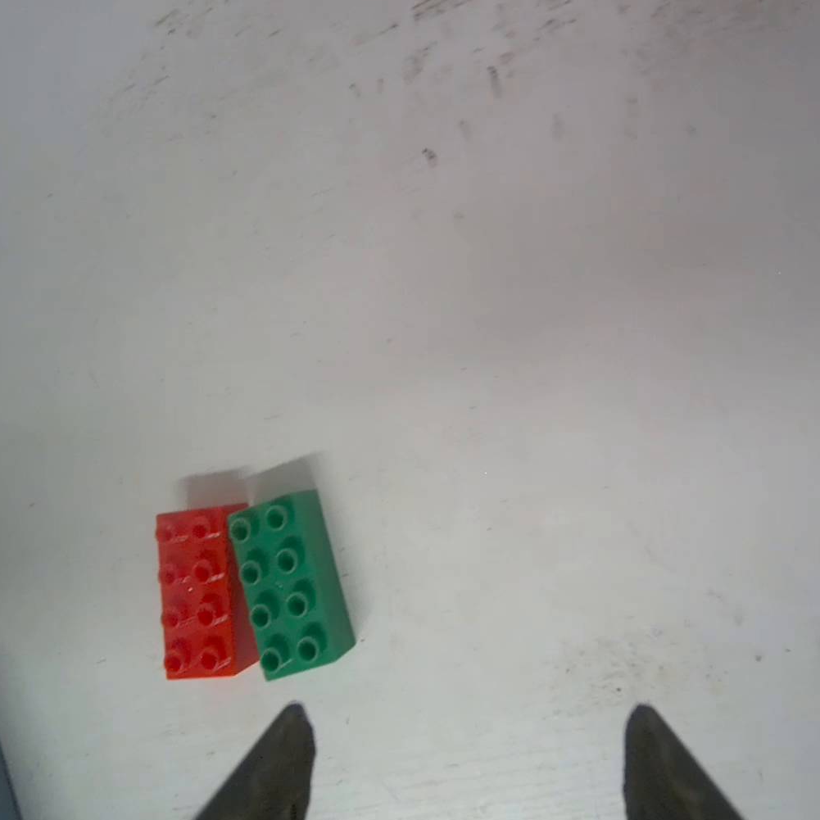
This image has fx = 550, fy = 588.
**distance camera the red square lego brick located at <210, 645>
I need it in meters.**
I'd say 0.220 meters.

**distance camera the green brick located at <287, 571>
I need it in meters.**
I'd say 0.212 meters.

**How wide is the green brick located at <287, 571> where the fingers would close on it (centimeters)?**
3.7 centimeters wide.

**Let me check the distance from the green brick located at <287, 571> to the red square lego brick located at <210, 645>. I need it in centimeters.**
Around 4.5 centimeters, point to point.

